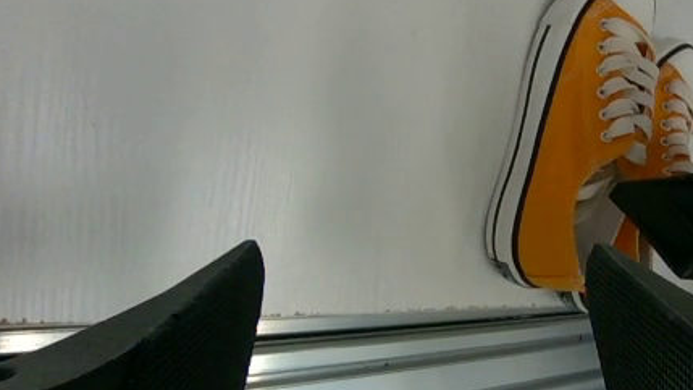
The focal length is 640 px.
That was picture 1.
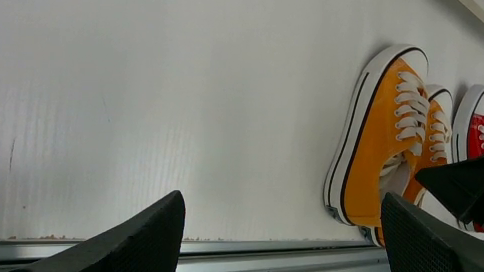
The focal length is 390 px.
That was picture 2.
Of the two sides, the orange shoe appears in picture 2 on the right.
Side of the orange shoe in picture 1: right.
